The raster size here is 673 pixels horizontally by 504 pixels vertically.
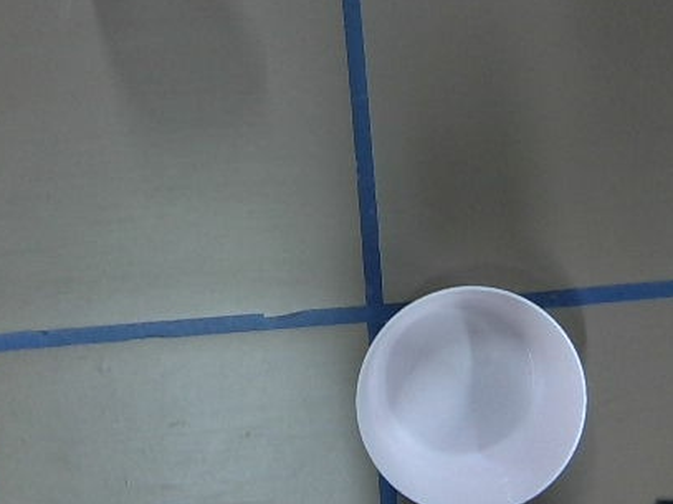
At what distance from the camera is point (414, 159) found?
1.421ft

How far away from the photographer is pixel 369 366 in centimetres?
41.8

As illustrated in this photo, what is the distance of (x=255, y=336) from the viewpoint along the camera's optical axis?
17.44 inches

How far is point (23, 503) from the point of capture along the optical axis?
45.3cm

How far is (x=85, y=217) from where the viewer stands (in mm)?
439

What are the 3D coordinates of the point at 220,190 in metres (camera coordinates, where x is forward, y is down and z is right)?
(0.437, -0.035, -0.066)

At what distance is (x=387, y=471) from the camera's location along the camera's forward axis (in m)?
0.41

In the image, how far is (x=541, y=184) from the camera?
1.420ft

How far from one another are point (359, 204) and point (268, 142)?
62 mm

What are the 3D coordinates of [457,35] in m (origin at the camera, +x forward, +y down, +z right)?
(0.427, -0.121, 0.068)

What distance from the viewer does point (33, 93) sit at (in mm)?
434

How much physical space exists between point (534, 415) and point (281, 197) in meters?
0.19

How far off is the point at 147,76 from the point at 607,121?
260 mm

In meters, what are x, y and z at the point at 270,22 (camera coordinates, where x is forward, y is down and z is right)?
(0.428, -0.129, -0.037)

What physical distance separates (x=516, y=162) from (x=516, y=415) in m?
0.14

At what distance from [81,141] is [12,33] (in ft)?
0.23

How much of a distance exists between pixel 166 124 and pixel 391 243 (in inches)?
5.66

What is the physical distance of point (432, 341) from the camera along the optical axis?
439mm
